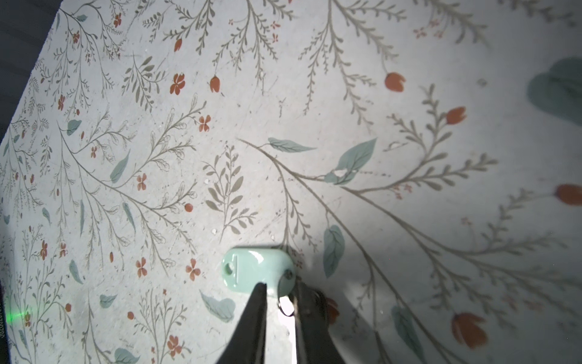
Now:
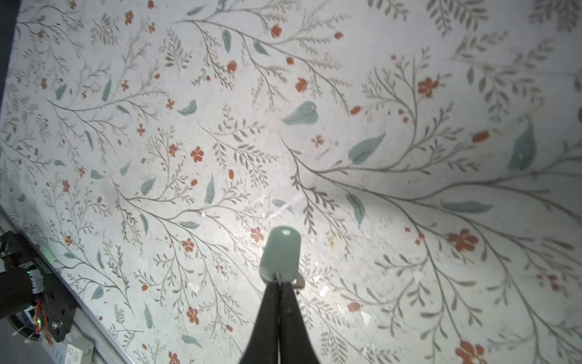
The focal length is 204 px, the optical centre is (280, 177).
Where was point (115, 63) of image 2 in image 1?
[139, 138]
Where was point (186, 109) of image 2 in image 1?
[215, 302]
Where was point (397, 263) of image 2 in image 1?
out of view
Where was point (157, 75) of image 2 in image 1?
[189, 207]
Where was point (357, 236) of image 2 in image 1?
out of view
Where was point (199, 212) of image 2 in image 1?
out of view
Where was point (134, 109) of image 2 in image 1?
[142, 228]
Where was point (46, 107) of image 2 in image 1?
[55, 133]
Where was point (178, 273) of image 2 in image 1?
out of view
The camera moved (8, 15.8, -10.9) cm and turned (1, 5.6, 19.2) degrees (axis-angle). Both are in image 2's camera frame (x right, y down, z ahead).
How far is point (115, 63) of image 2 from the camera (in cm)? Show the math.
Same point in image 1: (139, 138)
Lens distortion: small, but non-square pixels can throw off triangulation
Depth ≈ 27.1 cm
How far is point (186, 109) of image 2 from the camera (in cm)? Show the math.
Same point in image 1: (215, 302)
Lens distortion: small, but non-square pixels can throw off triangulation
Depth ≈ 23.0 cm
